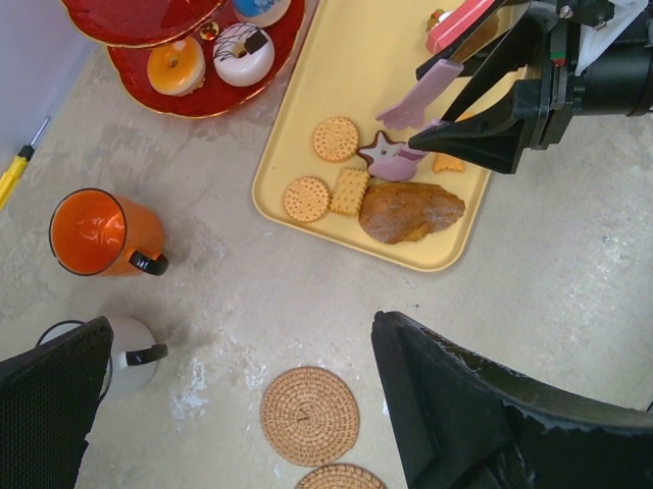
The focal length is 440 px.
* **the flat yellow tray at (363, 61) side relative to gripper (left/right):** right
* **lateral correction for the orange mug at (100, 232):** left: 17.8 cm
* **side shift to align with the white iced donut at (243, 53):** left: 2.2 cm
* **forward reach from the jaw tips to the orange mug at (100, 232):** 25.2 cm
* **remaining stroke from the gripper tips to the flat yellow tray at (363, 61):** 37.7 cm
